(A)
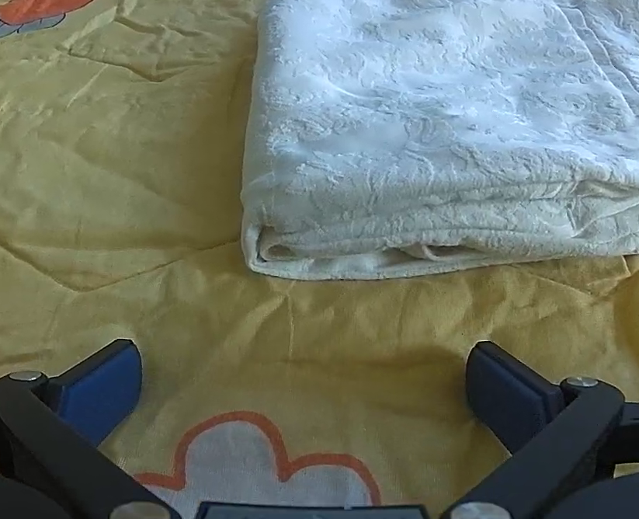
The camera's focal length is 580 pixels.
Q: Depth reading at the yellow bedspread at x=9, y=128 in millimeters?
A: 239
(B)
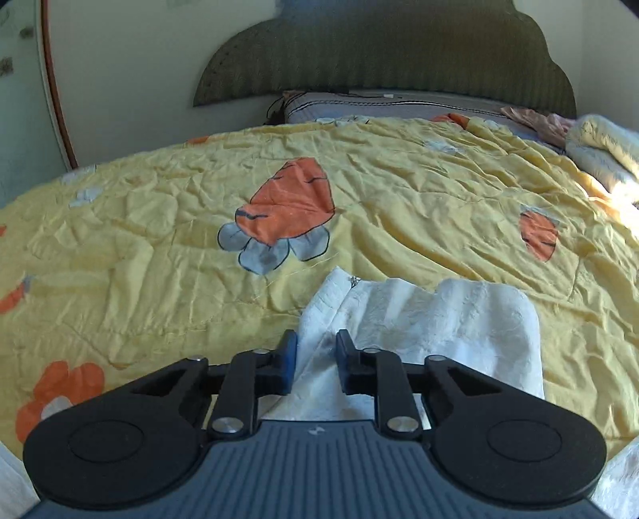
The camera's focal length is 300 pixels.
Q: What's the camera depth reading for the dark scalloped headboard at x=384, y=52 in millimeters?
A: 971
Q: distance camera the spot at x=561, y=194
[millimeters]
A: 273
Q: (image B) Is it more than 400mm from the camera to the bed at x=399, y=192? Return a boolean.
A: false
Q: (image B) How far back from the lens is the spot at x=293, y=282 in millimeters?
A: 203
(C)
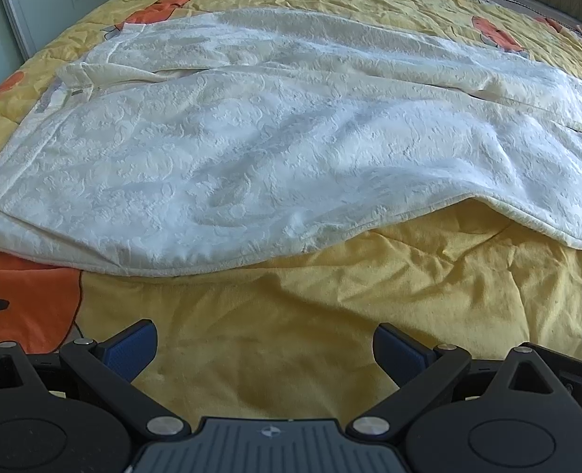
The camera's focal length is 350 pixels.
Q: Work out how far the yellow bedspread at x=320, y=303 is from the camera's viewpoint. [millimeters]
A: 159
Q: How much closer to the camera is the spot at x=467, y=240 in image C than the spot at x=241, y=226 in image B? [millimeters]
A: 62
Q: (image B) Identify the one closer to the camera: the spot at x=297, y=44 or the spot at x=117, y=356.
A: spot at x=117, y=356
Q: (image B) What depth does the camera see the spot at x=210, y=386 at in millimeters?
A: 80
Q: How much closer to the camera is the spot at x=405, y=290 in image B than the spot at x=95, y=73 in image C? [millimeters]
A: 111
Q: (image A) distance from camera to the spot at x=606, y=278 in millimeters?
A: 175
